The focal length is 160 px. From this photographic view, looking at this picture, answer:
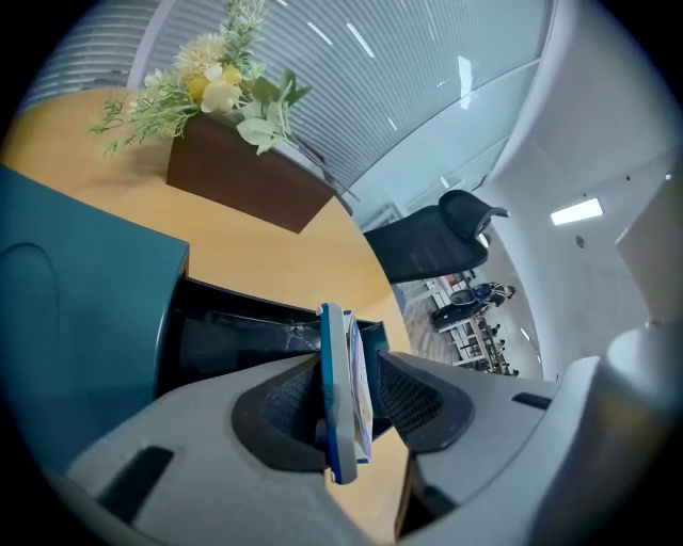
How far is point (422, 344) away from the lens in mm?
2186

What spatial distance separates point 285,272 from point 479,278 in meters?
4.901

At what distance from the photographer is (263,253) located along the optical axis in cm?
19.1

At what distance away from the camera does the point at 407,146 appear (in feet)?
2.703

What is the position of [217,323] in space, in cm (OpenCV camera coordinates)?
(-10.6, 4.2, 11.1)

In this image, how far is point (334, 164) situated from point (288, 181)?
28.98 inches

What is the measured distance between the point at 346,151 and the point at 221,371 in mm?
921

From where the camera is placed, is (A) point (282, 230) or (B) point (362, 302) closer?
(A) point (282, 230)

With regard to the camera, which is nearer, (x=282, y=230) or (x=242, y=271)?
(x=242, y=271)

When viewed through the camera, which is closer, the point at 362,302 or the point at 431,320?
the point at 362,302

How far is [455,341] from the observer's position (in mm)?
3423

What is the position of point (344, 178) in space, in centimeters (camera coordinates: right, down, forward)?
(0.0, -57.1, 88.5)

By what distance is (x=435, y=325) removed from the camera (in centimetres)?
299.1

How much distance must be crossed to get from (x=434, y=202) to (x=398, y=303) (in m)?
1.913

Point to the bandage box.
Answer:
[344,427]

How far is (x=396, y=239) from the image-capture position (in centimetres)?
63.8

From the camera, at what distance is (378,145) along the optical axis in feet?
2.424

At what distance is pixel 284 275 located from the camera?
0.199 m
